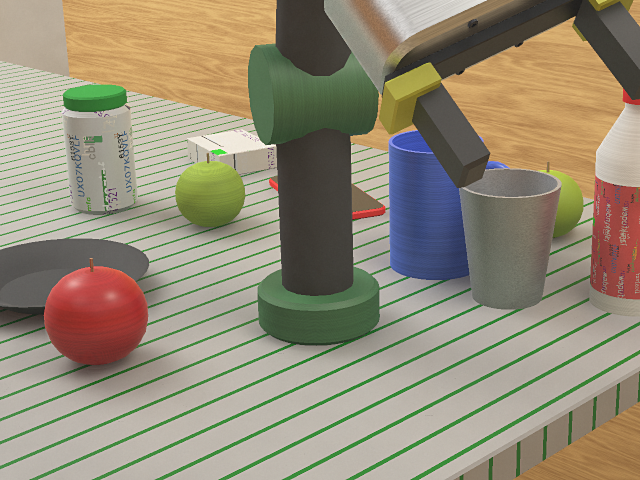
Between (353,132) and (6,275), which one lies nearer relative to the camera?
(353,132)

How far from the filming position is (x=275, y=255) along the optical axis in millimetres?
1155

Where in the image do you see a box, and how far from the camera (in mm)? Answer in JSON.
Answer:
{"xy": [233, 151], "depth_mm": 1405}

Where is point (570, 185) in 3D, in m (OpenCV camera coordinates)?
(0.233, -0.051, 1.152)

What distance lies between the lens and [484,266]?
3.310 ft

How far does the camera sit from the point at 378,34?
55.6 cm

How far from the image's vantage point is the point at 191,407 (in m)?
0.869

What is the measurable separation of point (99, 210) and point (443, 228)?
39.5 centimetres

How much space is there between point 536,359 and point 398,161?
23.1cm

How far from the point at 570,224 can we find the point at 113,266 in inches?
16.65

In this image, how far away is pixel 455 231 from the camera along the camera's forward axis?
3.515ft

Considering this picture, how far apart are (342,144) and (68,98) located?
16.61 inches

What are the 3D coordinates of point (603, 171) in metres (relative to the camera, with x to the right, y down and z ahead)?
(0.224, -0.054, 0.976)

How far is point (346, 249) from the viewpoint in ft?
3.167

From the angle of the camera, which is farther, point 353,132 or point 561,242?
point 561,242

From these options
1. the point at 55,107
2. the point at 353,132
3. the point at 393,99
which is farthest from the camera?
the point at 55,107

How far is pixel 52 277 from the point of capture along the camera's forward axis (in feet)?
3.631

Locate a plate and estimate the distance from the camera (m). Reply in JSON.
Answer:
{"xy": [54, 261], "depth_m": 1.133}

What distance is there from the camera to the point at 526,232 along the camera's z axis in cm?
98.7
